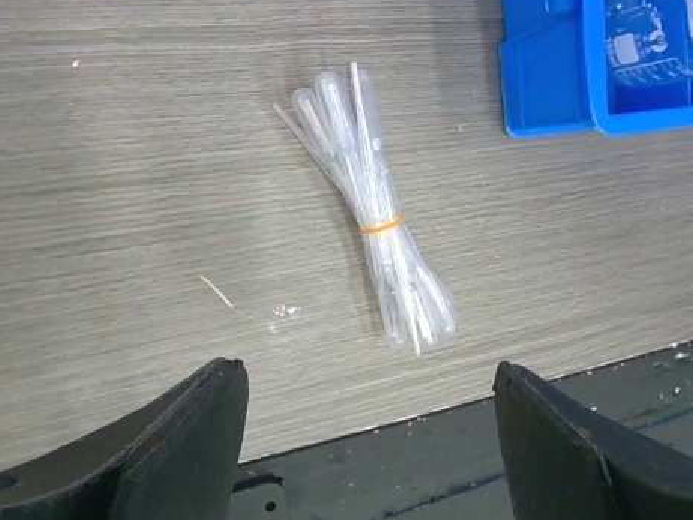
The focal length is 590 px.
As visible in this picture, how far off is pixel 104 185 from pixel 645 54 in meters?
0.280

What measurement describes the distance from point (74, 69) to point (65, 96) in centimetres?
1.3

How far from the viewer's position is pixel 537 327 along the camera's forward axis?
1.275 feet

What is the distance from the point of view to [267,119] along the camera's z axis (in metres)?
0.313

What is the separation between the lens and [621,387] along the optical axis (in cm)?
42.2

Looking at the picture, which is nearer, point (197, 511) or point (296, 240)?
point (197, 511)

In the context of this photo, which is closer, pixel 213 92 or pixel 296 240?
pixel 213 92

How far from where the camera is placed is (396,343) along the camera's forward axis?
0.333m

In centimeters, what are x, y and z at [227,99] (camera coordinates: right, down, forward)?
(-6.0, -8.0, 30.5)

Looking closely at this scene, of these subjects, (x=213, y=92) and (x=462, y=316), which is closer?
(x=213, y=92)

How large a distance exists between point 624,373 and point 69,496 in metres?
0.432

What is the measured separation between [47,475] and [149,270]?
9.31 inches

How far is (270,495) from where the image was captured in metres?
0.337

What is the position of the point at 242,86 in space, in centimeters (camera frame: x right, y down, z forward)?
(-5.2, -8.8, 30.7)

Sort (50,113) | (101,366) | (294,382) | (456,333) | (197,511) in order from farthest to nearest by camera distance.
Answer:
1. (456,333)
2. (294,382)
3. (101,366)
4. (50,113)
5. (197,511)

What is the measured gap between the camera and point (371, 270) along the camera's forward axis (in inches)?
12.91

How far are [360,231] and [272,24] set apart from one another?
0.374 feet

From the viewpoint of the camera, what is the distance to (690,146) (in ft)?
1.355

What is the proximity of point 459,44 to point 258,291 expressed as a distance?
0.598 ft

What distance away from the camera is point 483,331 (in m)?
0.375

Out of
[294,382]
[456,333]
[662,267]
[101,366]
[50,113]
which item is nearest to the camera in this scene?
[50,113]

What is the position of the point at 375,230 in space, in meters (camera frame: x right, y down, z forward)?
(0.016, -0.015, 0.311)

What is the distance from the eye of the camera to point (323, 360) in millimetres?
340
